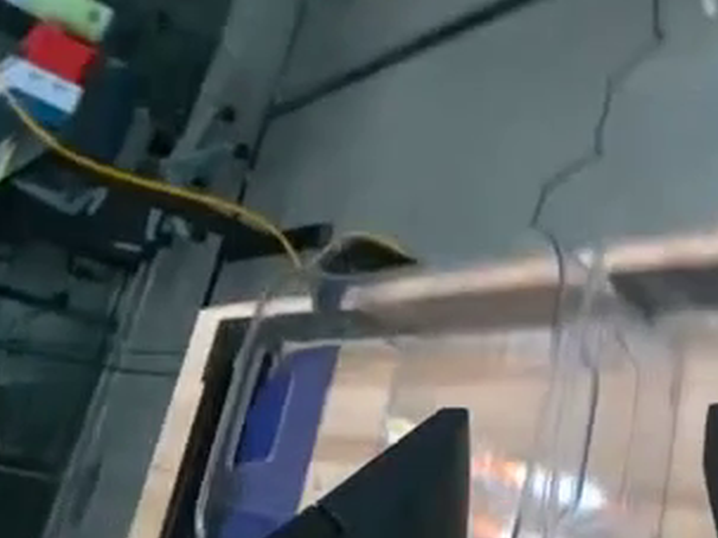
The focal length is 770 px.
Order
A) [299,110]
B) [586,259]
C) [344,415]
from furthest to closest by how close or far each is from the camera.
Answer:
[299,110]
[344,415]
[586,259]

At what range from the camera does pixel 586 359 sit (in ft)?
1.291

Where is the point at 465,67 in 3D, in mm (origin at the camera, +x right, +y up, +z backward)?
(320, 592, -2290)

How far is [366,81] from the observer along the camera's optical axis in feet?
9.105

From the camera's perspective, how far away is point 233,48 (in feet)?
12.918

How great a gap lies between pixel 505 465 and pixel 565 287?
103 millimetres

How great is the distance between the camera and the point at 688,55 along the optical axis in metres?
1.579

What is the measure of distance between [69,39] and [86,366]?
6.468 ft

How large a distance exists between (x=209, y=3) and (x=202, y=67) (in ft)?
1.142

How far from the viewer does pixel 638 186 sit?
1.551 m

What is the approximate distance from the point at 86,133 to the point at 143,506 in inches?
69.70

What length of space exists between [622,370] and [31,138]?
236.3 cm

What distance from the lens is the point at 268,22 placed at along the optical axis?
379.7cm

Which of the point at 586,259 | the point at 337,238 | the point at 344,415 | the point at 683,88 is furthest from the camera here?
the point at 337,238

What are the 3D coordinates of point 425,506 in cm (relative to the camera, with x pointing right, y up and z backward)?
(0.7, -2.3, -7.6)

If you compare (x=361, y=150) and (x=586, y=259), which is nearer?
(x=586, y=259)

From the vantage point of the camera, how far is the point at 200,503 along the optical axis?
67.4cm

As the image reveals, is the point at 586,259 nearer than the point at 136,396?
Yes

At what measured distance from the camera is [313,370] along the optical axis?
24.52 inches

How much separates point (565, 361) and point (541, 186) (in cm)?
145.6

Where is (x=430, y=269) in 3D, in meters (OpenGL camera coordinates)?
(0.051, 0.000, -0.536)

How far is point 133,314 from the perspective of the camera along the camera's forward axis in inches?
146.20

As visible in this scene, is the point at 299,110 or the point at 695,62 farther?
the point at 299,110
